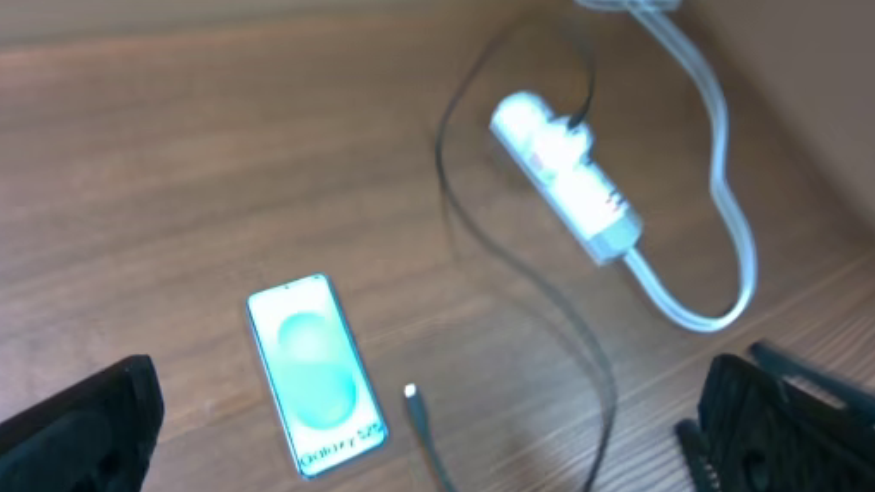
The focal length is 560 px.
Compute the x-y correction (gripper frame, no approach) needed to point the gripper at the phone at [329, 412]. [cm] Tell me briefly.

Move 8.3 cm to the left and 27.3 cm down.

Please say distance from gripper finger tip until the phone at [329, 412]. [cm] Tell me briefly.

The phone at [329, 412] lies roughly 37.3 cm from the fingertips.

